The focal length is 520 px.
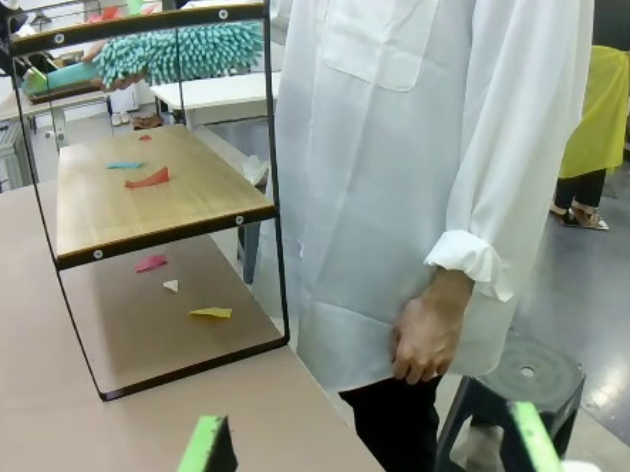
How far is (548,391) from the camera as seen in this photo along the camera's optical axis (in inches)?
41.63

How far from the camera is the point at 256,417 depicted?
17.71 inches

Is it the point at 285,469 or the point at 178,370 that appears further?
the point at 178,370

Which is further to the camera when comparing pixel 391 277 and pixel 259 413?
pixel 391 277

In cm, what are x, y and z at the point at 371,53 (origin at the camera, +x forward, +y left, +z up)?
(56.2, -6.3, 21.1)

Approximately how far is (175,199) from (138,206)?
3.8 cm

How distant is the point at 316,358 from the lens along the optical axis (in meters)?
0.724

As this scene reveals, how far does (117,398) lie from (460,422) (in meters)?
0.924

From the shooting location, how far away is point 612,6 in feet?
6.978

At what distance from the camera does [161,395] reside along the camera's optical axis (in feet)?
1.552

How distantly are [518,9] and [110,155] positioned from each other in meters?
0.535

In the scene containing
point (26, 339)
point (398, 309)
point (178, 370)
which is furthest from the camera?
point (398, 309)

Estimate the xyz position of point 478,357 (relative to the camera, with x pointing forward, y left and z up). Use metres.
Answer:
(0.622, -0.210, -0.155)

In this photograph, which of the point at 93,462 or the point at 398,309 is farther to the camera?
the point at 398,309

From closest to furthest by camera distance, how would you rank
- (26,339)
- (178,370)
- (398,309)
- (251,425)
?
(251,425) → (178,370) → (26,339) → (398,309)

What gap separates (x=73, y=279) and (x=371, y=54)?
1.657 feet

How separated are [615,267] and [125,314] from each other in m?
2.420

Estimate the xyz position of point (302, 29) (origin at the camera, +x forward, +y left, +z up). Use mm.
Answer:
(617, 19, 264)

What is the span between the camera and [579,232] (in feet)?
8.740

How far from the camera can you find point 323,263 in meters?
0.671

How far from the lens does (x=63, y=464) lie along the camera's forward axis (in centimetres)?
38.8

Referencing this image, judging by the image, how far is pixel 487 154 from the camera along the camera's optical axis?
52.9 cm

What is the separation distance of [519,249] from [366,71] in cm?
27.1
